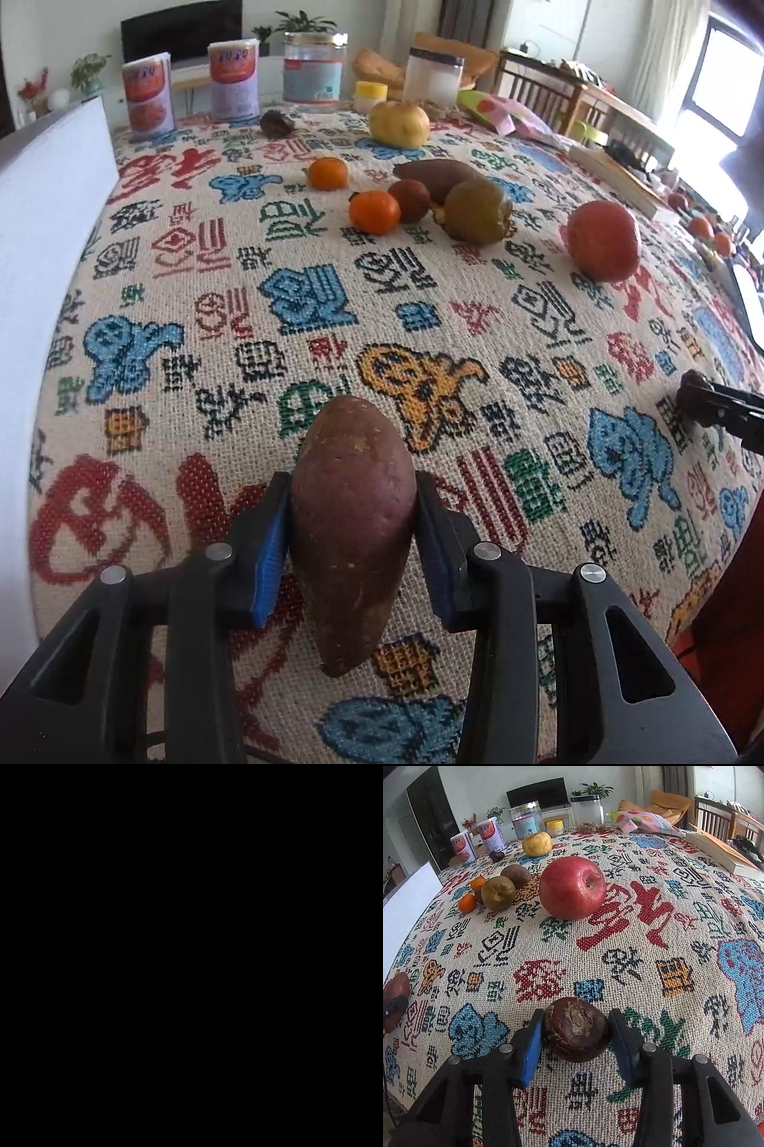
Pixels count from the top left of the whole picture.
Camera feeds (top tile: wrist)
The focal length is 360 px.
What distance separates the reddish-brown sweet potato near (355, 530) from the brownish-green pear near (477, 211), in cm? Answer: 20.8 cm
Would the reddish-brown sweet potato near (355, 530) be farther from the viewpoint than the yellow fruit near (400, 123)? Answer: no
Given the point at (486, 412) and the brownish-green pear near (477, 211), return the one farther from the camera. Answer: the brownish-green pear near (477, 211)
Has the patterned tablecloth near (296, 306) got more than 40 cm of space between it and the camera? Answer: no
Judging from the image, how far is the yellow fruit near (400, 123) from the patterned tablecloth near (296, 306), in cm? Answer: 26.6 cm
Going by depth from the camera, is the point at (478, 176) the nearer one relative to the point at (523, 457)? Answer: no
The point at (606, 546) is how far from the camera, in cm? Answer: 13.3 cm
